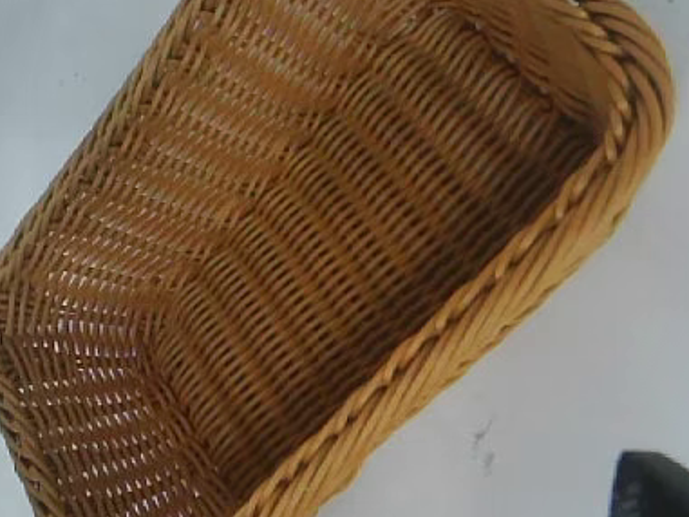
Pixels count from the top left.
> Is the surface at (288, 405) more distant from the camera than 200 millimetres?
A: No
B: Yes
B
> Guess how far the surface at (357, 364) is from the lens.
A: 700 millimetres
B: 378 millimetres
B
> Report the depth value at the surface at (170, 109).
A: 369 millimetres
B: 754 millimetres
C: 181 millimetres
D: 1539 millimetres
A
